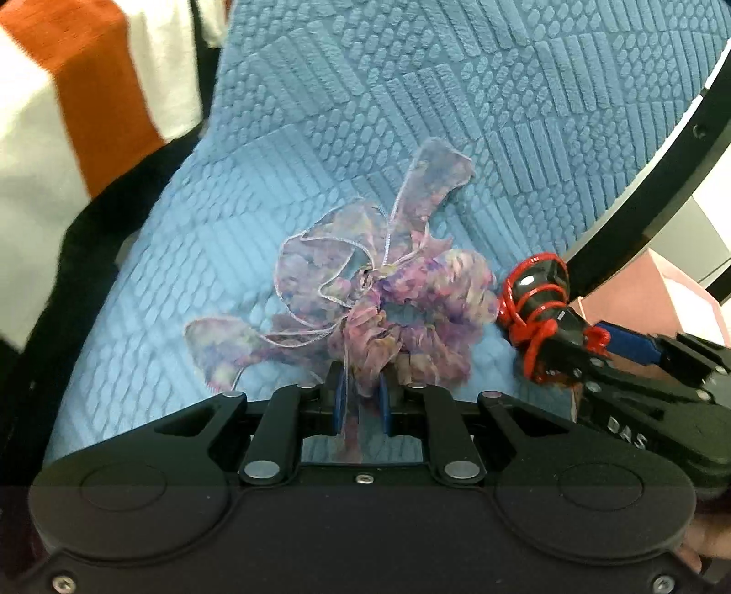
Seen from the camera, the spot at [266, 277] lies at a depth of 21.2 cm.
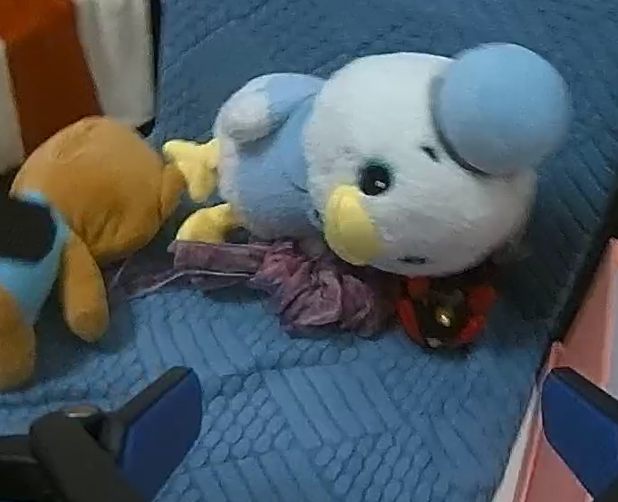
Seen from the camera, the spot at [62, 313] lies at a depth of 39.6 cm.
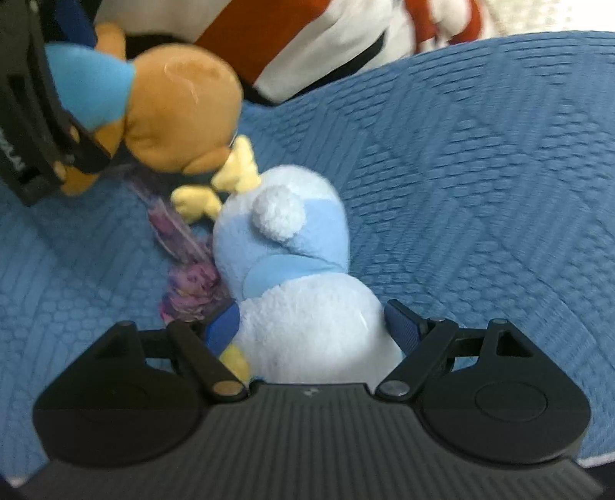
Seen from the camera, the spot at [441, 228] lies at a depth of 19.6 cm.
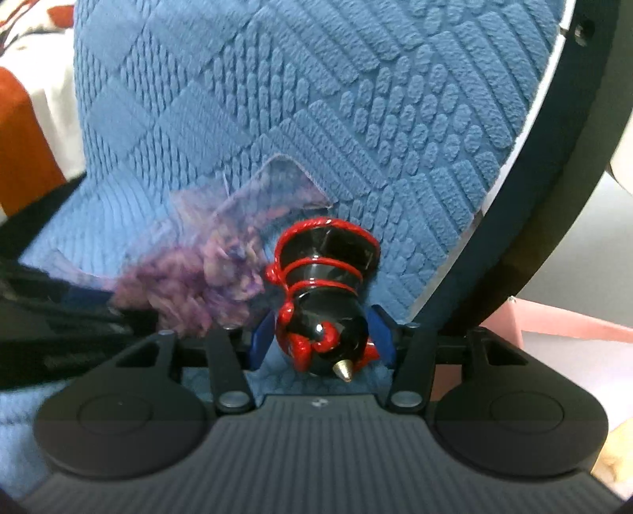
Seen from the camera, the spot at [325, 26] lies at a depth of 11.5 cm.
